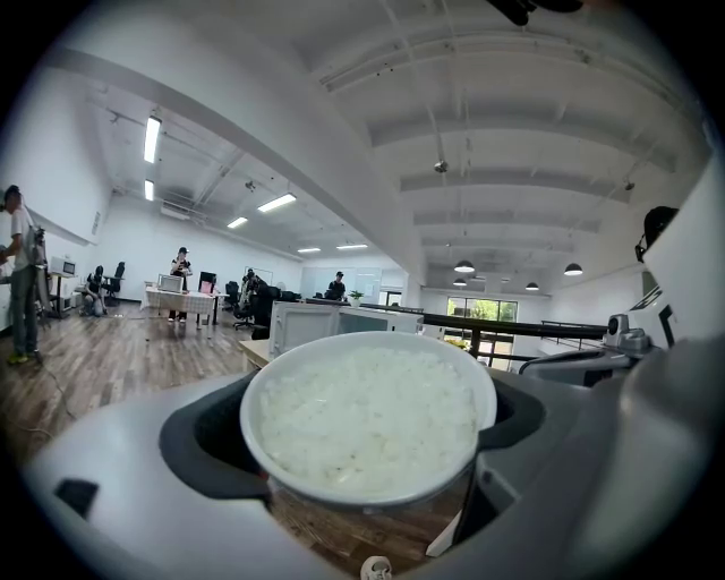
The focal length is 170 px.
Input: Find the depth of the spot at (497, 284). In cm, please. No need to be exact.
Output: It's about 552 cm away.
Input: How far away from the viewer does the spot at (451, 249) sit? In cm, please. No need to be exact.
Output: The depth is 560 cm.
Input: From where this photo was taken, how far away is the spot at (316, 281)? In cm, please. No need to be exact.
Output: Its depth is about 620 cm.
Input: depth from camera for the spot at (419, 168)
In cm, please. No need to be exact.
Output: Looks like 296 cm.
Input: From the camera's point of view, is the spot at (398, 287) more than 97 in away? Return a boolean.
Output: true
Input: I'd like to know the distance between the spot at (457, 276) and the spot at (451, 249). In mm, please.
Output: Roughly 1261 mm in a straight line.
